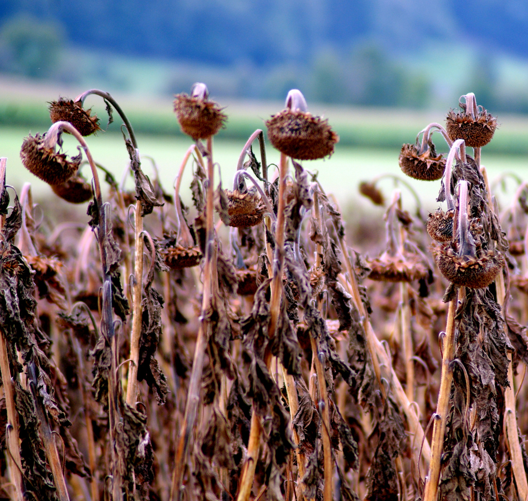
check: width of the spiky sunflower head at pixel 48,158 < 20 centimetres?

Yes

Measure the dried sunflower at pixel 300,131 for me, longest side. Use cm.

13.9 centimetres

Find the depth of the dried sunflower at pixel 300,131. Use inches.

60.0 inches

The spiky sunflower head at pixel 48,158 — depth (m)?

1.679 metres

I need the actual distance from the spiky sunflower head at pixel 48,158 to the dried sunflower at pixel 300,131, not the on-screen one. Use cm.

58.6 centimetres

